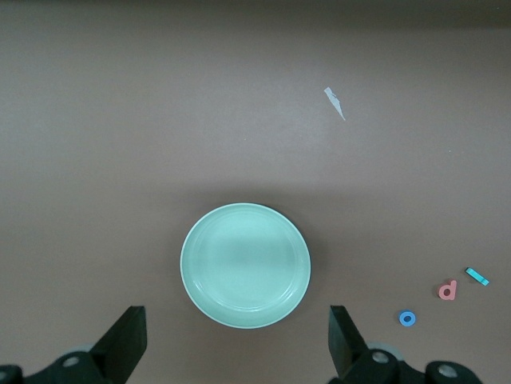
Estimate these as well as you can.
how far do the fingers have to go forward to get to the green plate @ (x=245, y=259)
I'd say 320 millimetres.
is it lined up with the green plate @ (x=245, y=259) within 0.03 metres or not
Nope.
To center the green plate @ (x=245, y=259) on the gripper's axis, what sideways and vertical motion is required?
Move 10 millimetres to the left and 67 millimetres down.
